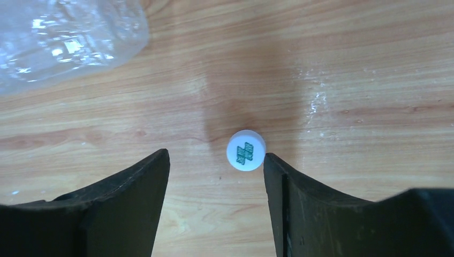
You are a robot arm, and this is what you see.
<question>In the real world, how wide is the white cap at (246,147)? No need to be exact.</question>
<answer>approximately 3 cm</answer>
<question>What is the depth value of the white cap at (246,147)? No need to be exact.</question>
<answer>approximately 17 cm</answer>
